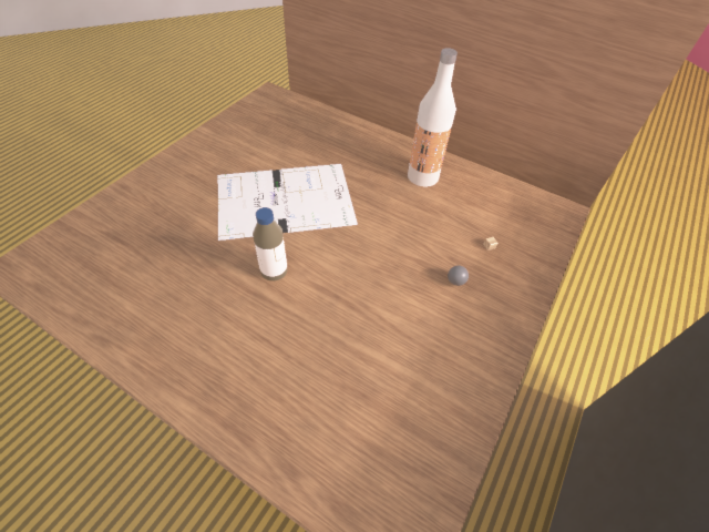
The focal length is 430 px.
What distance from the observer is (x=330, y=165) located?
1065 mm

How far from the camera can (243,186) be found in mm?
1005

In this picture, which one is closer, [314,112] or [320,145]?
[320,145]

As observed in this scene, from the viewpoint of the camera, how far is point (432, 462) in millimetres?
647

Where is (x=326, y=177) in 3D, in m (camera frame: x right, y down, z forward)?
(-0.068, -0.211, 1.036)

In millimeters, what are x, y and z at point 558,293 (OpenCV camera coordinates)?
(881, 117, 1861)

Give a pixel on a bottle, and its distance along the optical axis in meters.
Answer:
(269, 245), 0.760 meters

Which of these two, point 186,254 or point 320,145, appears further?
point 320,145

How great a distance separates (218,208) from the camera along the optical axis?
3.141 ft

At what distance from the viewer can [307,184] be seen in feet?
3.343

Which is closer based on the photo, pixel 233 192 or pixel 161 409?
pixel 161 409

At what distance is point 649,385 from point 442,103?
91.9 cm

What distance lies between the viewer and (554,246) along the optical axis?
92.8 centimetres

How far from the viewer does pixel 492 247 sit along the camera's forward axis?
910mm

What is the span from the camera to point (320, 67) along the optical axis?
1300 millimetres

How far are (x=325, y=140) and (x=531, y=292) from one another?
0.634 metres

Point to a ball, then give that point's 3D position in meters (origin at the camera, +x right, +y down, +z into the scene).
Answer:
(458, 275), at (0.198, 0.018, 0.824)

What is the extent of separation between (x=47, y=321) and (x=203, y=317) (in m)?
0.271

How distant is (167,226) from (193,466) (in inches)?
33.96
